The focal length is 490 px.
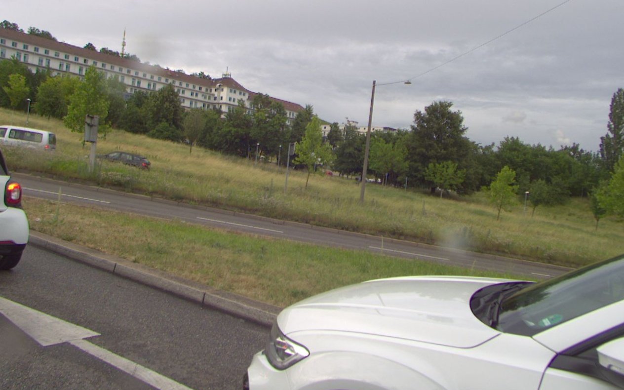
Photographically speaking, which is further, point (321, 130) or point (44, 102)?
point (44, 102)

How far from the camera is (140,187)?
20.6 m

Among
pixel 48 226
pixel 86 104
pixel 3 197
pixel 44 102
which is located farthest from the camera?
pixel 44 102

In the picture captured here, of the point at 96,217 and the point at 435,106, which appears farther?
the point at 435,106

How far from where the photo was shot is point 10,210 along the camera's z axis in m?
5.35

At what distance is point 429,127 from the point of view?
76.2 m

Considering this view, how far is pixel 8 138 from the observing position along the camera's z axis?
26.8 m

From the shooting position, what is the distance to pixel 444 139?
249ft

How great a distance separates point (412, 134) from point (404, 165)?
12.7 m

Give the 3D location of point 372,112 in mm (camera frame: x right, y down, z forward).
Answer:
(5331, -6938, 42747)

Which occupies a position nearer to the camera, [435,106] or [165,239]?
[165,239]

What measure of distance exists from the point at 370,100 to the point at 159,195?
26543mm

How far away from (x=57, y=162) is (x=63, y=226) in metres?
13.8

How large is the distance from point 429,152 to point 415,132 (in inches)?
190

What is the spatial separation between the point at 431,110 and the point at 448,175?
34.8 ft

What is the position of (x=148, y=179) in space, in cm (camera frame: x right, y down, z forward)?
(-730, -66, 2151)

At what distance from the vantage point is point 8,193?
5.35 meters

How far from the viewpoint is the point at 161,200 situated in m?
20.0

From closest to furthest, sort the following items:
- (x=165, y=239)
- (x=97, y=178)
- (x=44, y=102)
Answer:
1. (x=165, y=239)
2. (x=97, y=178)
3. (x=44, y=102)

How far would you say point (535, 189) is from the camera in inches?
2812

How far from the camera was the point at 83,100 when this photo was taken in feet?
137

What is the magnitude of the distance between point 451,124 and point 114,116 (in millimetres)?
49288

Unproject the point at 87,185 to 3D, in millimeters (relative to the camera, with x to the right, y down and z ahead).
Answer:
(-9395, -367, 20031)
